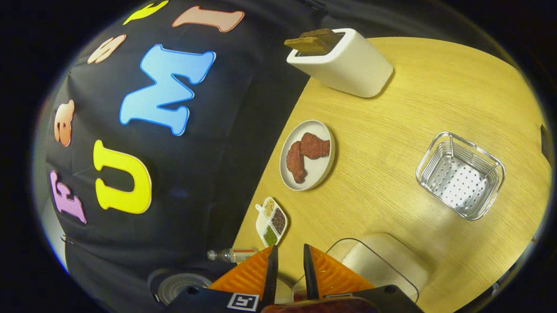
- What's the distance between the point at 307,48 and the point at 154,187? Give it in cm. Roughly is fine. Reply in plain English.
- The distance of the point at 307,48 from the point at 154,187 is about 72 cm.
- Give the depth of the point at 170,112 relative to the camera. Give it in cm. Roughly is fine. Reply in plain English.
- The z-distance from the camera to the point at 170,112 is 53 cm.
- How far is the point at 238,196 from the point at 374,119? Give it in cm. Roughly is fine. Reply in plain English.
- The actual distance between the point at 238,196 and the point at 374,119 is close to 62 cm.
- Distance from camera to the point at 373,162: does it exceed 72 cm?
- no
